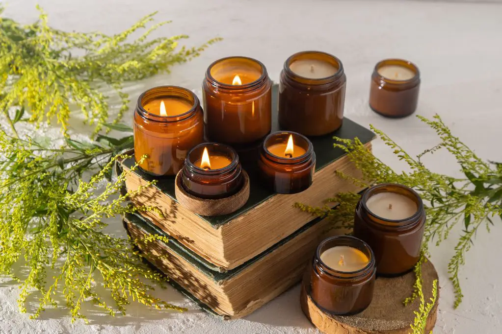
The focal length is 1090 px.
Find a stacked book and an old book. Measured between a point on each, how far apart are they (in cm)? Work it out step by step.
Stacked book: pixel (242, 235), depth ≈ 98.9 cm
Old book: pixel (258, 207), depth ≈ 98.8 cm
Difference across the image ≈ 2.9 cm
Depth difference = 98.9 − 98.8 = 0.1 cm
Distance = √(difference across the image² + depth difference²) = √(2.9² + 0.1²) = 2.9 cm
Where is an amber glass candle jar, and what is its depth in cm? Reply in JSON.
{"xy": [391, 226], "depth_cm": 100.0}
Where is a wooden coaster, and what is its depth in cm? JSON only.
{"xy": [212, 203], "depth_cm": 95.2}
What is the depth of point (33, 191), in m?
1.058
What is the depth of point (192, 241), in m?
1.010
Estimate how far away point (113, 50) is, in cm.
128.7
